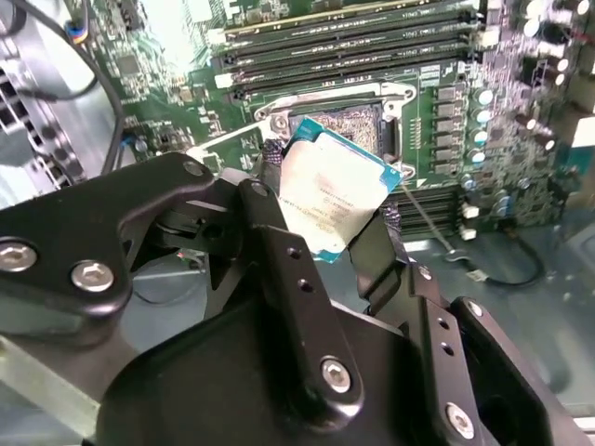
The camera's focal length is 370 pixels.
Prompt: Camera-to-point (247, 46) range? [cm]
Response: 21.2 cm

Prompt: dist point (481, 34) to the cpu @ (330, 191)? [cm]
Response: 13.4 cm

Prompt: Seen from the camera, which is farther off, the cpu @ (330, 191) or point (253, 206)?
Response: the cpu @ (330, 191)

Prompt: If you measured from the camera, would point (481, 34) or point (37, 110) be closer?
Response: point (481, 34)

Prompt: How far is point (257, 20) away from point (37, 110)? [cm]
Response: 16.8 cm

